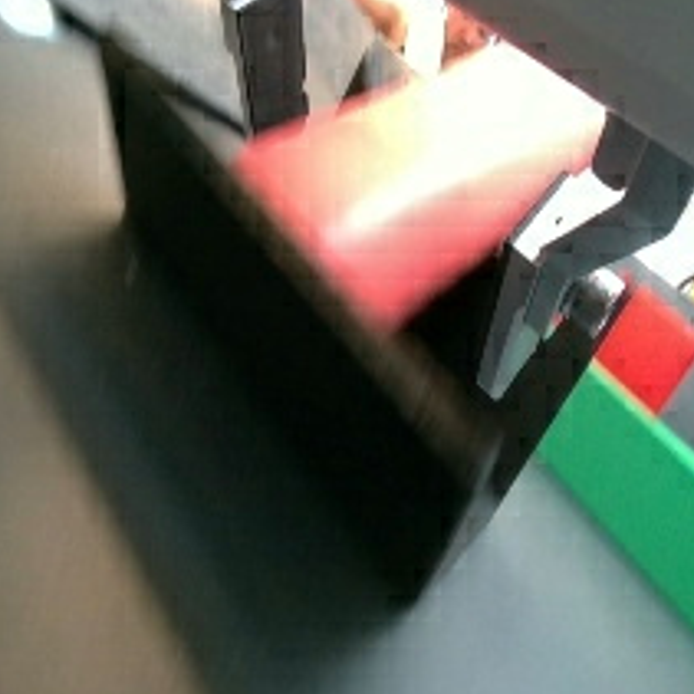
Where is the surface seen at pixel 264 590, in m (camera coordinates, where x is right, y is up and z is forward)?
(-0.014, -0.031, 0.089)

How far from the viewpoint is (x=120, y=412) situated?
0.10m

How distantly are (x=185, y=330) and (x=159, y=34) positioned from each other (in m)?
0.26

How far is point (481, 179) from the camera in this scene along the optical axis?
13.9cm

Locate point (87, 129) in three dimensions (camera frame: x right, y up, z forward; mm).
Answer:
(-96, 60, 187)

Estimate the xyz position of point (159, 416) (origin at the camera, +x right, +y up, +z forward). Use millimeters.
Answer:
(-37, -10, 103)

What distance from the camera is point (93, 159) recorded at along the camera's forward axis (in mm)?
172

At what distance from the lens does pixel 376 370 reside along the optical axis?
0.09m

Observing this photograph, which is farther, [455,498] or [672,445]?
[672,445]

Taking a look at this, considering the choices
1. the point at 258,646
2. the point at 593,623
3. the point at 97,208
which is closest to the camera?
the point at 258,646

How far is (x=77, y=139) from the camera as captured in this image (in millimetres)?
175

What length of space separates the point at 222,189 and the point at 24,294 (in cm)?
4.2

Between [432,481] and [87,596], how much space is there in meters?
0.05

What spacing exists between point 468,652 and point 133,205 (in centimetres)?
12.3

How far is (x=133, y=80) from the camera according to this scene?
11.7 cm

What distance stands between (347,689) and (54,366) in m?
0.07

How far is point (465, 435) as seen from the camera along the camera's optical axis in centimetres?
8.0

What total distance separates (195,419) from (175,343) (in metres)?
0.02

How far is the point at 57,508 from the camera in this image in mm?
74

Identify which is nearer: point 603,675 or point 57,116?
point 603,675

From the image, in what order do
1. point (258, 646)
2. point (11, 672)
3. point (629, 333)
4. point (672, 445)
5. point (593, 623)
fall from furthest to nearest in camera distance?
point (629, 333) > point (672, 445) > point (593, 623) > point (258, 646) > point (11, 672)

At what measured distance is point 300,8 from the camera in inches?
5.79

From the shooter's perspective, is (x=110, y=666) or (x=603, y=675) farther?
(x=603, y=675)
